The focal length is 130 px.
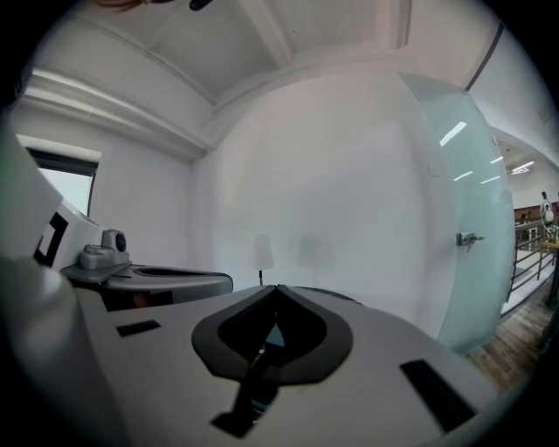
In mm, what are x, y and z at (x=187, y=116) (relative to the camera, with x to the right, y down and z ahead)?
(-1259, -1438, 1285)

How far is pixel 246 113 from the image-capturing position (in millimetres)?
1144

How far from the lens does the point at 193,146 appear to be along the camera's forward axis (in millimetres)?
1208

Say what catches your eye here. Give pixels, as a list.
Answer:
- frosted glass door (472, 228)

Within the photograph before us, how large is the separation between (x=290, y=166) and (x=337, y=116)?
0.54 metres

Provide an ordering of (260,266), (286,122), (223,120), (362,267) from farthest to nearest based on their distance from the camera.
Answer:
(223,120) > (286,122) > (362,267) > (260,266)

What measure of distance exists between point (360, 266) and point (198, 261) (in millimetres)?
1502

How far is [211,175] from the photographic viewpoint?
126.6cm

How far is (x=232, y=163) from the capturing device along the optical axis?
1151 mm

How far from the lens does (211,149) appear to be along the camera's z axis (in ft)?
4.26

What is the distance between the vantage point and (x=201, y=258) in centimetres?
126.8

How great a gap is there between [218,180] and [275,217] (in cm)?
74.0

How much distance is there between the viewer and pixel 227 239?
1.12 m

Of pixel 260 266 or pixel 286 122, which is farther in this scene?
pixel 286 122

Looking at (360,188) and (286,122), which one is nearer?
(360,188)

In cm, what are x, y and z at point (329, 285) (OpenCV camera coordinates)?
(32.0, 40.6, 77.3)

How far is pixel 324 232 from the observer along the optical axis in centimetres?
81.1

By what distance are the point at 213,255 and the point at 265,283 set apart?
601 millimetres
